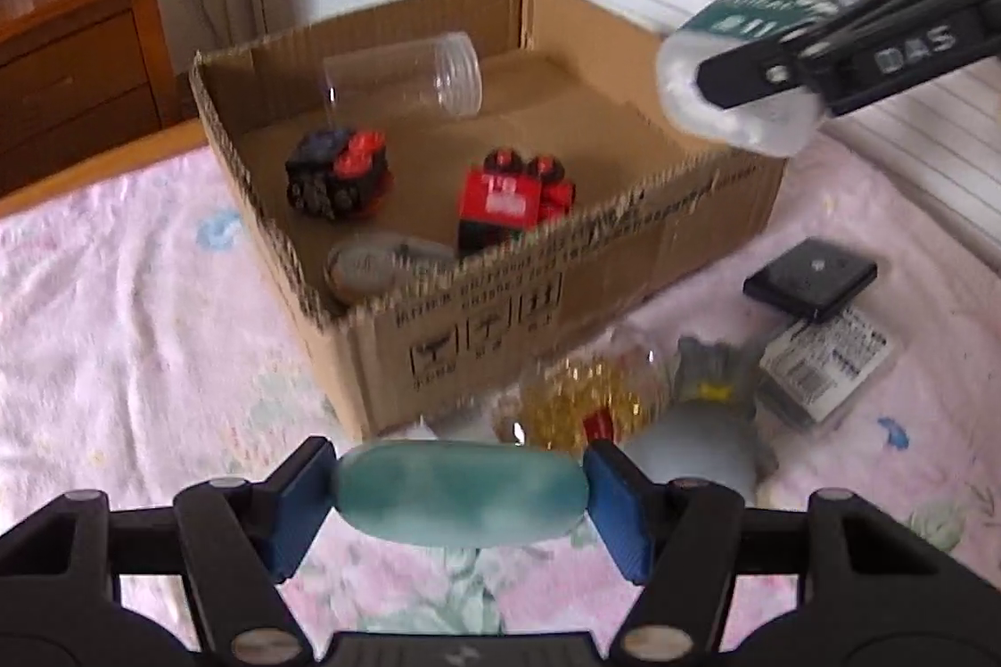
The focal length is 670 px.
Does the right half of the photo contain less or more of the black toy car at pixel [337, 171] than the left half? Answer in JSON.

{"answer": "less"}

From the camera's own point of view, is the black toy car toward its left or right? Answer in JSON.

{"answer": "left"}

